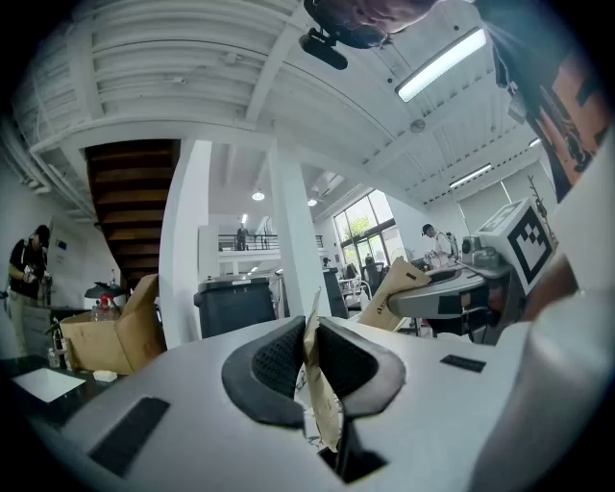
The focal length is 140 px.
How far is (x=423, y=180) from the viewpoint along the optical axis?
279.4cm

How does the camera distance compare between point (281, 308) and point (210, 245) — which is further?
point (210, 245)

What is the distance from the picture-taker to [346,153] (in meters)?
1.948

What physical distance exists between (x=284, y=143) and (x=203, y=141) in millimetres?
1060

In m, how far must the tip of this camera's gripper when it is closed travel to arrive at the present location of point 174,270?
1.087

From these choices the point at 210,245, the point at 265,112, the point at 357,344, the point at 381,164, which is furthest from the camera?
the point at 381,164

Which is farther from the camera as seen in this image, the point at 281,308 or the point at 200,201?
the point at 200,201

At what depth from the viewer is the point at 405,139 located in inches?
63.23

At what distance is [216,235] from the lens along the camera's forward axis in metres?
1.837

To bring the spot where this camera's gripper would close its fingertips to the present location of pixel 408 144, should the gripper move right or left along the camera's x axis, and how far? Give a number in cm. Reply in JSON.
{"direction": "right", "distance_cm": 145.8}

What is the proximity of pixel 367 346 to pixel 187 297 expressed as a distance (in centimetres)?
143.8

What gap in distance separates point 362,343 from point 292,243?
0.922 meters

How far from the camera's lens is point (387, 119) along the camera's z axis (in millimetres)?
1399

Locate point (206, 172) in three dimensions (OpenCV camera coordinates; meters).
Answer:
(-1.711, -1.217, 2.004)

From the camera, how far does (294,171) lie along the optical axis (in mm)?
1197

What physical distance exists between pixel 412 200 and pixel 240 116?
4358mm

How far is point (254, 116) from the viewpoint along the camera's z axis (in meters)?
1.059

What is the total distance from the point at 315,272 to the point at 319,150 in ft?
5.184

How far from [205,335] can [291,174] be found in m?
1.390

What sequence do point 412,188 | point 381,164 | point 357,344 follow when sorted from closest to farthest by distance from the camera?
point 357,344 → point 381,164 → point 412,188

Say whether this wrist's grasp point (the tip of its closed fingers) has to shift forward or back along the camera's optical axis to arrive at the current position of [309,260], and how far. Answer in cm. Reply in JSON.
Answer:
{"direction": "forward", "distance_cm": 89.1}

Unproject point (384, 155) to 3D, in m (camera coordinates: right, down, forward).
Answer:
(1.224, -1.421, 1.931)

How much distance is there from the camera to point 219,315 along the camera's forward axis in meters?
0.809

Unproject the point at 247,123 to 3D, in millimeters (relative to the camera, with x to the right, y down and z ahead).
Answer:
(-579, -1166, 1094)

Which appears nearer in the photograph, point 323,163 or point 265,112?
point 265,112

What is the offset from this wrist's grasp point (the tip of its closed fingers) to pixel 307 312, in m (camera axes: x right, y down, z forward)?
(-0.006, 0.385, 0.768)

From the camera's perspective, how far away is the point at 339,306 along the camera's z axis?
1.406 meters
